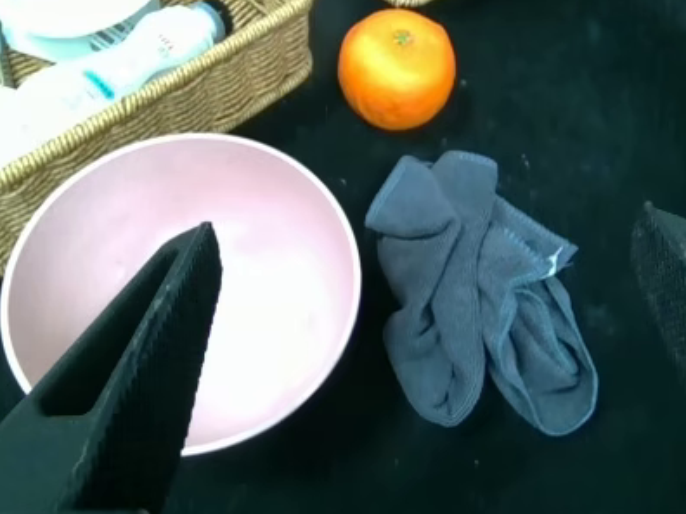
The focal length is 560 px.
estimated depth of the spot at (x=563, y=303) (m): 0.278
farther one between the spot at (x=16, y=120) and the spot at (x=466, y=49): spot at (x=466, y=49)
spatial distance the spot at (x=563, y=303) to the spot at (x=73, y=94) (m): 0.278
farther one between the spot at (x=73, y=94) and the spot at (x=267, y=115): spot at (x=267, y=115)
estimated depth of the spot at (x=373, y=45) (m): 0.332
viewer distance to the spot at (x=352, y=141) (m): 0.358
